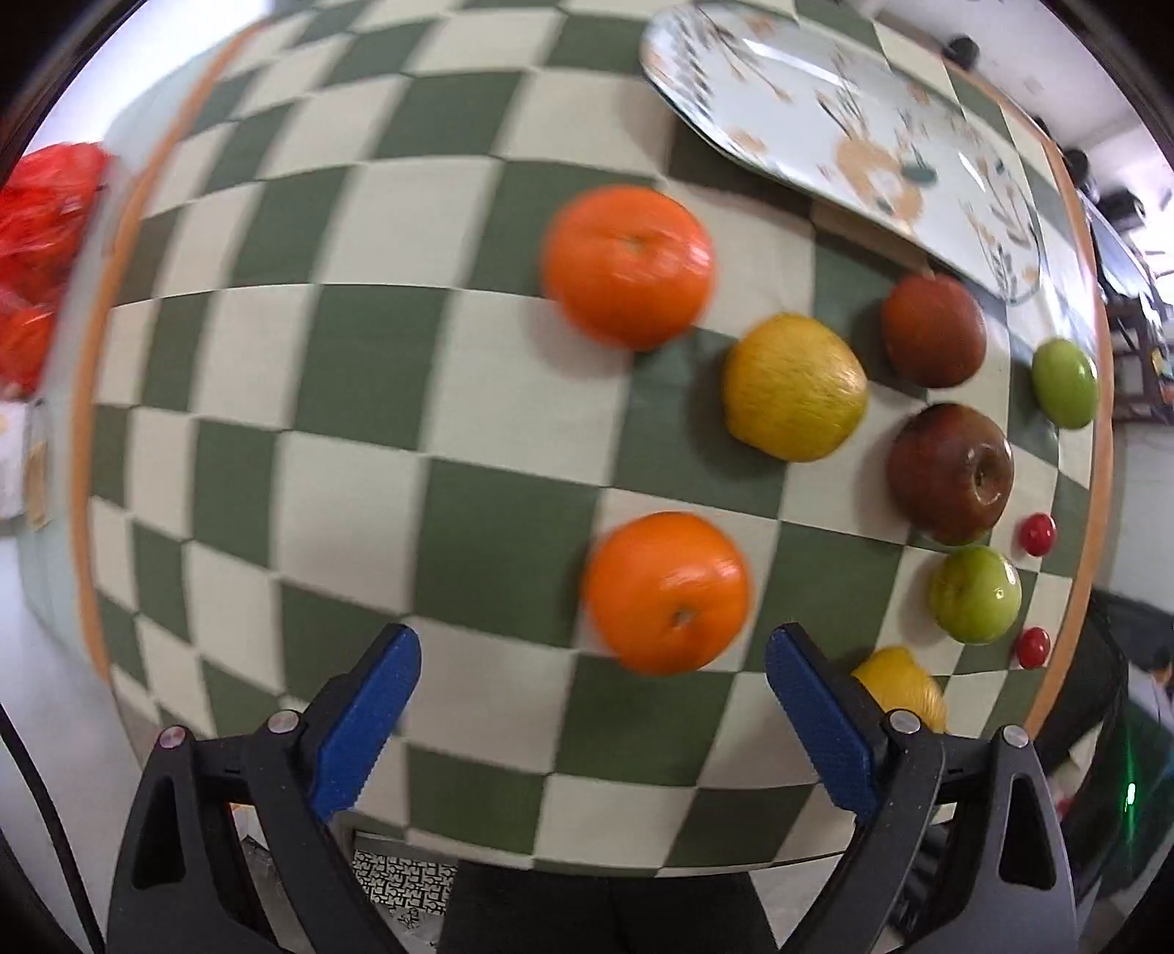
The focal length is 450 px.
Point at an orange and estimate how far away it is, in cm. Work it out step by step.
Pixel: (666, 584)
Endpoints: (596, 629), (741, 556)
Size in pixels = √((741 - 596)² + (629 - 556)²) = 162 px
True size ≈ 6.5 cm
Depth = focal length × true size / size in pixels = 450 × 6.5 / 162 = 18.1 cm
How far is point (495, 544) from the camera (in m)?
0.20
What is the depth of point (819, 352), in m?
0.15
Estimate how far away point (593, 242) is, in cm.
15.0
